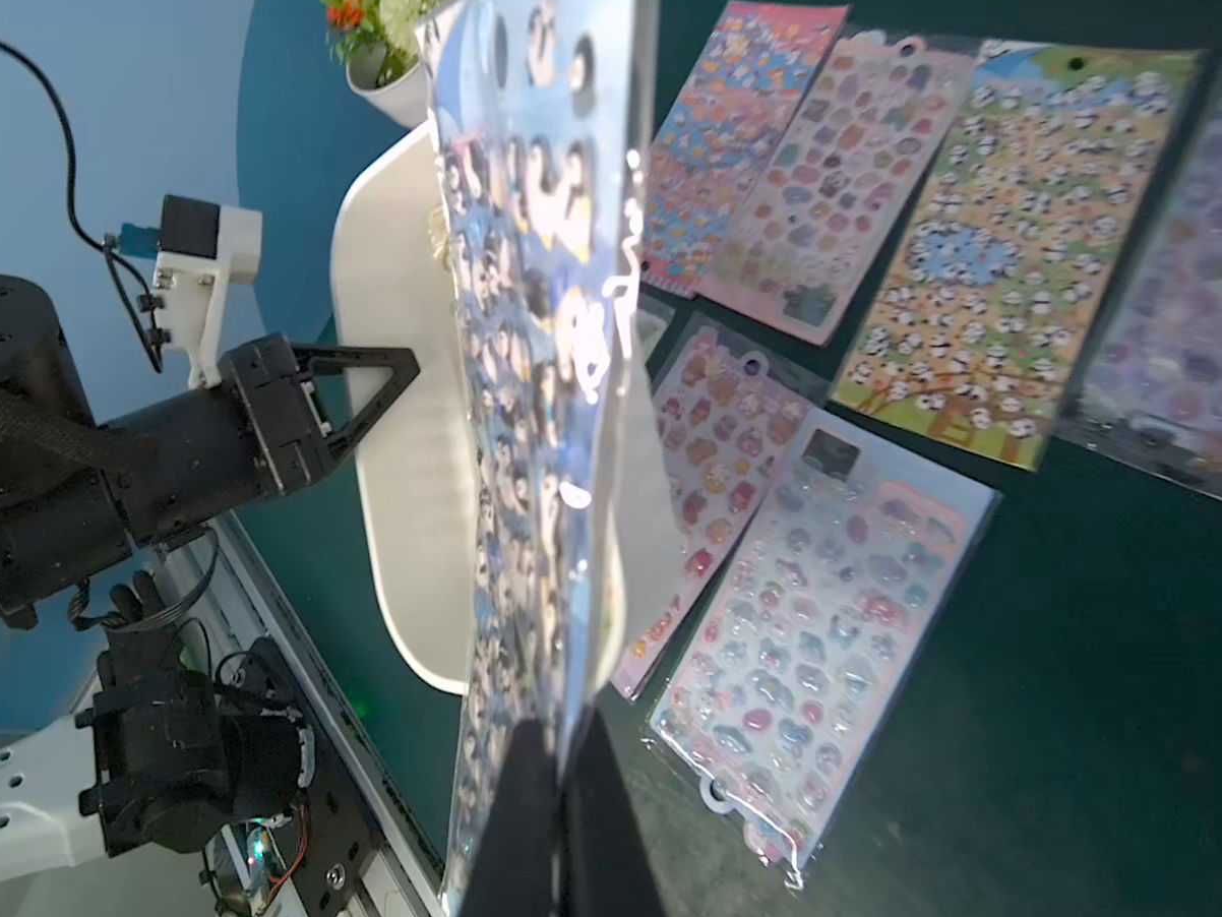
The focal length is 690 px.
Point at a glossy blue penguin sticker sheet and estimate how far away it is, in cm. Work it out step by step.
Position in the image: (859, 540)
Edge pixels: (719, 812), (903, 449)
Size in the image = sqrt((903 - 719)**2 + (812 - 449)**2) = 407 px
True size ~ 19.8 cm
Distance from the camera = focal length * true size / size in the image = 690 * 19.8 / 407 = 33.6 cm
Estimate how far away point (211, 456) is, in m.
0.306
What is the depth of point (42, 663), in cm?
70.4
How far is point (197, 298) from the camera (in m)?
0.327
